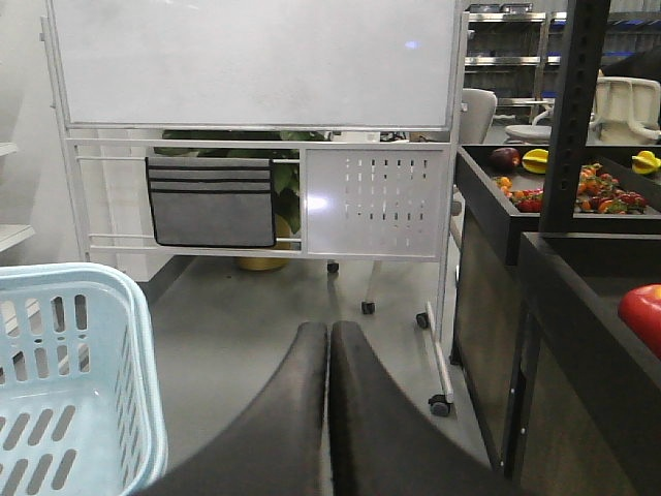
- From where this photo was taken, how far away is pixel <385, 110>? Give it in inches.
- 58.3 inches
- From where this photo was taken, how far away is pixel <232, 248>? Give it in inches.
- 65.6 inches
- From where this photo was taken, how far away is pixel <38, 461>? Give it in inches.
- 15.3 inches
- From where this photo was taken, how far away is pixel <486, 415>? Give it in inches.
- 51.2 inches
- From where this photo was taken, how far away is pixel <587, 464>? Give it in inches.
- 27.9 inches
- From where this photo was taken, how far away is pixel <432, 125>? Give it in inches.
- 58.4 inches
